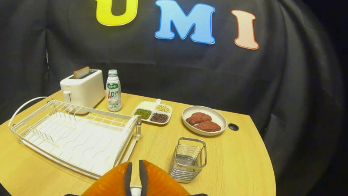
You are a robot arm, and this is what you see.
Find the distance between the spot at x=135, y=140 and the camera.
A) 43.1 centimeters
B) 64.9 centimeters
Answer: A
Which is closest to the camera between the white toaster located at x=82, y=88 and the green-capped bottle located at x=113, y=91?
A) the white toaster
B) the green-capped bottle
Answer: A
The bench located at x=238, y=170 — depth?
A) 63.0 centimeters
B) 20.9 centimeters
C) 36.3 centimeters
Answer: C
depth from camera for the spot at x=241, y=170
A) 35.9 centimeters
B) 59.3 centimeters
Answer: A
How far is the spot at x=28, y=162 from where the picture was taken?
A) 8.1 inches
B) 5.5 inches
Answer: A
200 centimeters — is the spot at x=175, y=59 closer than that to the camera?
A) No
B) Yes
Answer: B
